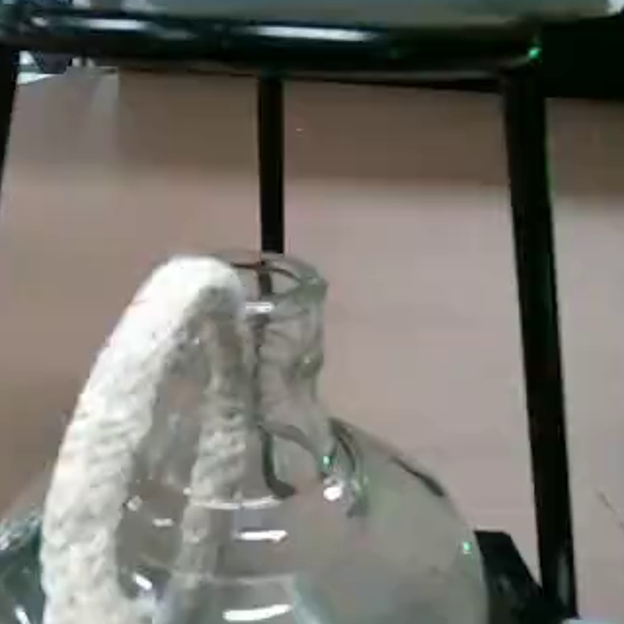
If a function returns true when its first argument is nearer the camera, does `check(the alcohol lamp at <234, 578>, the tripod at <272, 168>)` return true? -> Yes.
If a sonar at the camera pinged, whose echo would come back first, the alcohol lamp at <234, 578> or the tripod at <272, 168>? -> The alcohol lamp.
